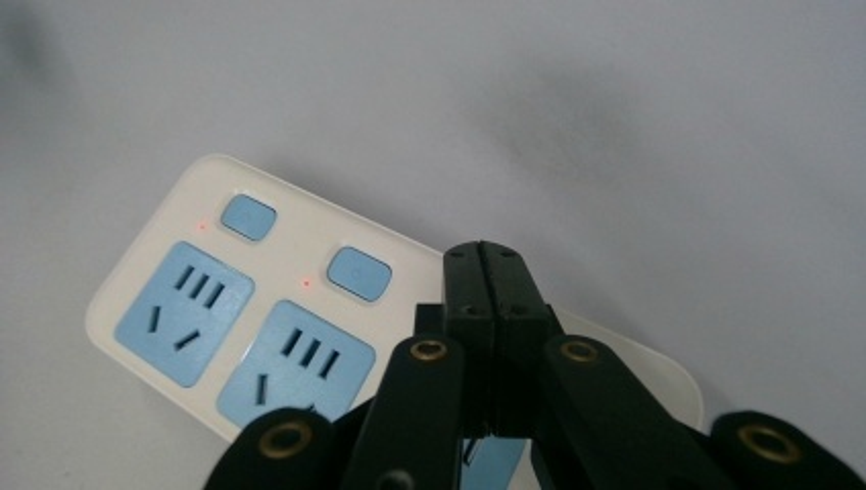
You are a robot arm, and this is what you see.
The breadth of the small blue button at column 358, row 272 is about 1 centimeter.
